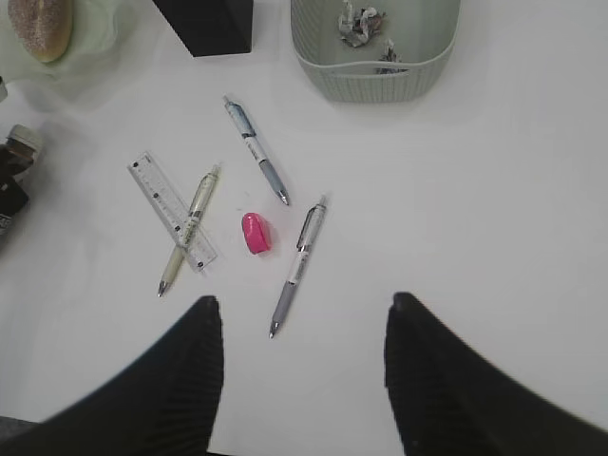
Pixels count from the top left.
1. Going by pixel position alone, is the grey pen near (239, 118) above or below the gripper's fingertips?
above
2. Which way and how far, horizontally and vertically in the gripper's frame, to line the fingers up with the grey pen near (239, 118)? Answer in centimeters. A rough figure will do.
6 left / 5 down
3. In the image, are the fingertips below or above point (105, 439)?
above
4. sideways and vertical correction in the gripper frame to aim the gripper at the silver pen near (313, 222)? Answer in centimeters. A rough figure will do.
2 right / 13 down
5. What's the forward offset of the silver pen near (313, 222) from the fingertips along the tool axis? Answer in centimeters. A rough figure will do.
32
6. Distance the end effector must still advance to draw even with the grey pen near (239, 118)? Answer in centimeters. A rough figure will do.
41
